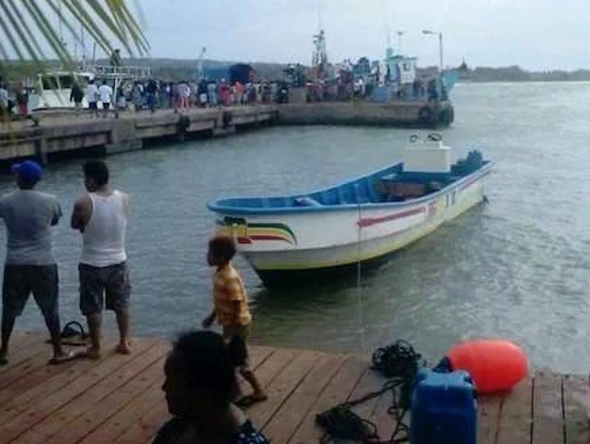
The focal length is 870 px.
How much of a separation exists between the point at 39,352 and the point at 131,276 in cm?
723

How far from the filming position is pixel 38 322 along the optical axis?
418 inches

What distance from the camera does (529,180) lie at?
82.7ft

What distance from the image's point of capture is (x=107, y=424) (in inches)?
184

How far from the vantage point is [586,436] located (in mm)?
4545

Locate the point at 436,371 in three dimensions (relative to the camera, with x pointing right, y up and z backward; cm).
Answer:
(73, -78, -458)

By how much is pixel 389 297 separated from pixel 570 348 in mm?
2788

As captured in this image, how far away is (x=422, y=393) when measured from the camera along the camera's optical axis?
3.90 m

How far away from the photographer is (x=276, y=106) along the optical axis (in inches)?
1844

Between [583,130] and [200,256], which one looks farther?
[583,130]

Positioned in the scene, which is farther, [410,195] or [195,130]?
[195,130]

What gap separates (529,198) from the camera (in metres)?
21.7

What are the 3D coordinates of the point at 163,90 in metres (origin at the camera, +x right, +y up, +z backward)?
(-6.64, 6.64, -43.39)

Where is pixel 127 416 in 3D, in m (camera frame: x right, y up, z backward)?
(-0.93, -1.08, -4.80)

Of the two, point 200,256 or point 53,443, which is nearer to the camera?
point 53,443

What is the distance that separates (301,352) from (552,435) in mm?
2017

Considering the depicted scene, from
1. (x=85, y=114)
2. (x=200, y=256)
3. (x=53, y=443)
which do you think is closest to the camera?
(x=53, y=443)

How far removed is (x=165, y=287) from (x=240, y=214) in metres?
2.13

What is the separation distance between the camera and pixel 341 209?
12.0m

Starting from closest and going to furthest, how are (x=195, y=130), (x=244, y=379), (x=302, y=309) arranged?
(x=244, y=379), (x=302, y=309), (x=195, y=130)

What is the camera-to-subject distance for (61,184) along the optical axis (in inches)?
943

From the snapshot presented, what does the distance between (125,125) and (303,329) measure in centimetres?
2171

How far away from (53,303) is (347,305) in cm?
674
